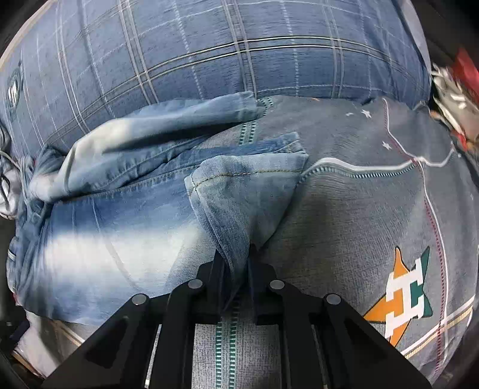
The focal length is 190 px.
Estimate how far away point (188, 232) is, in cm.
13.8
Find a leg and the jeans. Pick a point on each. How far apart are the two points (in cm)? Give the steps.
Leg: at (239, 194), depth ≈ 11.4 cm
Jeans: at (104, 233), depth ≈ 14.9 cm
Difference across the image ≈ 14.1 cm
Depth difference = 14.9 − 11.4 = 3.5 cm
Total distance = √(difference across the image² + depth difference²) = √(14.1² + 3.5²) = 14.5 cm
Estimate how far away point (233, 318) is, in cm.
9.9
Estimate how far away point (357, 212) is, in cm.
13.4
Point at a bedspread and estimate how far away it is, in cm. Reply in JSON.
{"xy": [374, 209], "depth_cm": 13.3}
